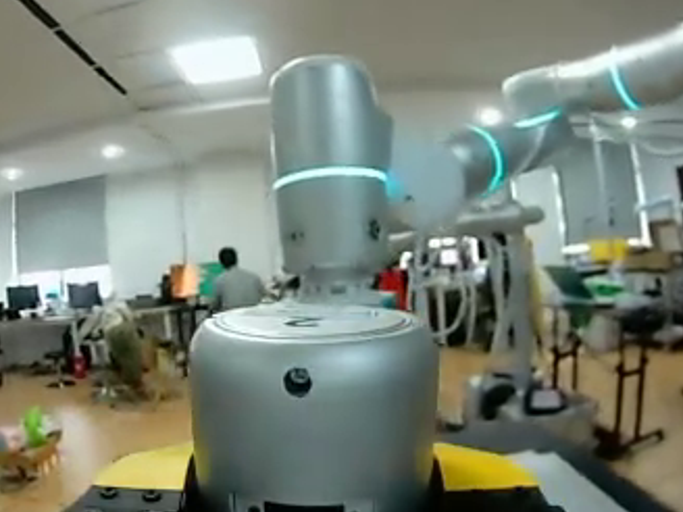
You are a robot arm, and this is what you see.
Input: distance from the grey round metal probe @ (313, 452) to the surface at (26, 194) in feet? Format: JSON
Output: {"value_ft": 19.8}
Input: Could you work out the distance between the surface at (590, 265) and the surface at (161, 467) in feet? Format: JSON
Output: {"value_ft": 16.5}
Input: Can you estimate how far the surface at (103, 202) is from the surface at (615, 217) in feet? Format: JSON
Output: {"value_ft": 19.5}
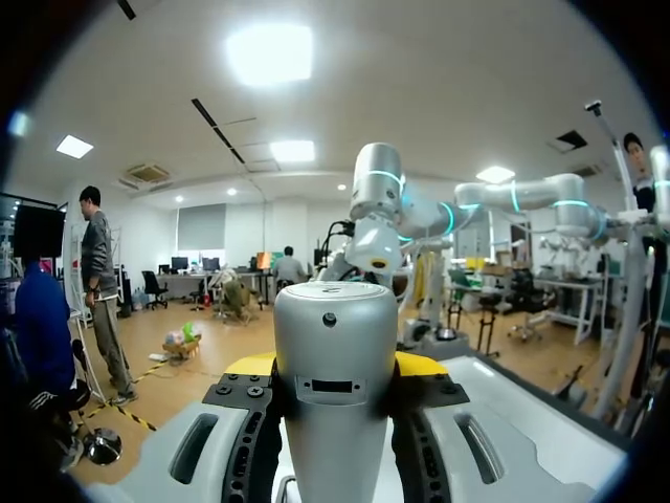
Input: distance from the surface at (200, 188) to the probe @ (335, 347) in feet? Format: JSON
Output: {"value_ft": 15.7}
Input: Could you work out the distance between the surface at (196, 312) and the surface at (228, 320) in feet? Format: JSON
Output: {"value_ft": 3.0}
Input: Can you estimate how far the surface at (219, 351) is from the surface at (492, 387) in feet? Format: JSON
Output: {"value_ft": 8.7}
